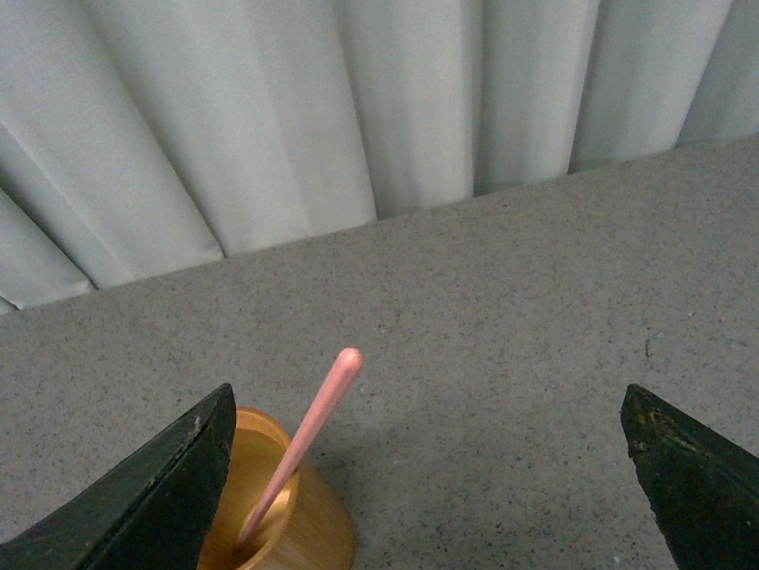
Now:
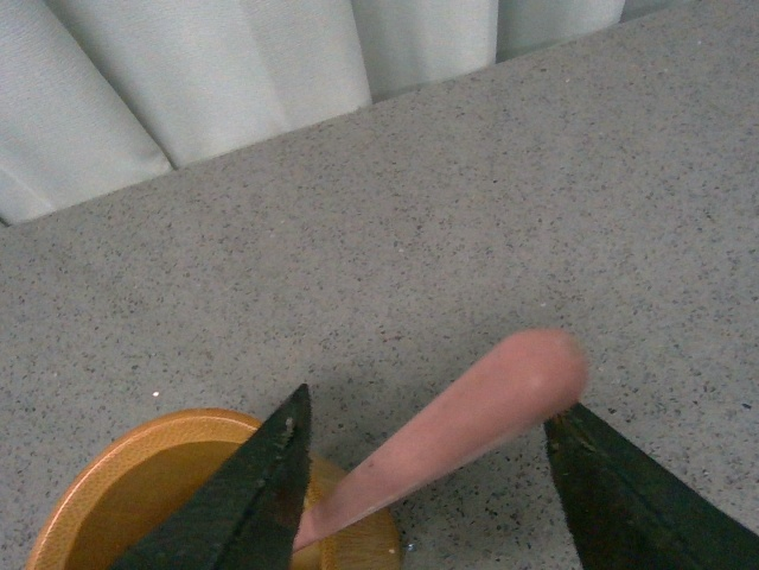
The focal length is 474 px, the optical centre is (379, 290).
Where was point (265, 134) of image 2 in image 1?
[294, 237]
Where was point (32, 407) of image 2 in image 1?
[101, 423]
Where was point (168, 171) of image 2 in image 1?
[221, 258]
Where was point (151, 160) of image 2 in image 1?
[209, 249]
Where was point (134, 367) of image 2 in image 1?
[179, 400]
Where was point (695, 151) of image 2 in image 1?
[606, 274]
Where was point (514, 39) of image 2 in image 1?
[490, 178]
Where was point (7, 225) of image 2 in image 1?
[98, 288]
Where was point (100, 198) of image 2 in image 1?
[167, 274]
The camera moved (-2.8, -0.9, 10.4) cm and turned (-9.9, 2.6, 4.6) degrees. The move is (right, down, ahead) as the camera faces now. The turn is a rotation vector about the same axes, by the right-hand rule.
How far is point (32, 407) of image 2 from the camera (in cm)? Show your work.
Match in image 1: (101, 423)
Lens distortion: small
Without the rotation = (101, 423) rotated by (9.9, -2.6, -4.6) degrees = (91, 363)
Shift in x = 91 − 32 = 59 px
Pixels from centre = 91 − 379 = -288 px
Depth = (focal length × move right − pixels from centre × move ahead) ÷ shift = (474 × (-2.8) − (-288) × 10.4) ÷ 59 = (-1327.2 − (-2995.2)) ÷ 59 = 1668 ÷ 59 = 28.3 cm
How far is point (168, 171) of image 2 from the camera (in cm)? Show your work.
Match in image 1: (221, 258)
Lens distortion: small
Without the rotation = (221, 258) rotated by (9.9, -2.6, -4.6) degrees = (187, 187)
Shift in x = 187 − 168 = 19 px
Pixels from centre = 187 − 379 = -192 px
Depth = (focal length × move right − pixels from centre × move ahead) ÷ shift = (474 × (-2.8) − (-192) × 10.4) ÷ 19 = (-1327.2 − (-1996.8)) ÷ 19 = 669.6 ÷ 19 = 35.2 cm
